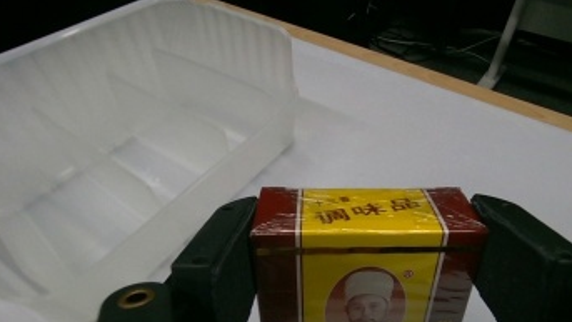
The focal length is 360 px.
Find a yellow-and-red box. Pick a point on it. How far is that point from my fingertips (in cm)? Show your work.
Where the fingertips would meet: at (363, 216), depth ~ 11.2 cm
Yellow-and-red box: at (367, 252), depth ~ 8.4 cm
Forward = object depth - fingertip depth = 8.4 - 11.2 = -2.8 cm
Right of the fingertips ~ -0.1 cm
Down from the fingertips ~ 0.7 cm
Straight-line distance = sqrt(forward**2 + right**2 + down**2) = sqrt((-2.8)**2 + (-0.1)**2 + 0.7**2) = 2.9 cm
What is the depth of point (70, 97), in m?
0.268
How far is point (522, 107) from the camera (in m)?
0.404
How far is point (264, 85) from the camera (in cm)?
31.0
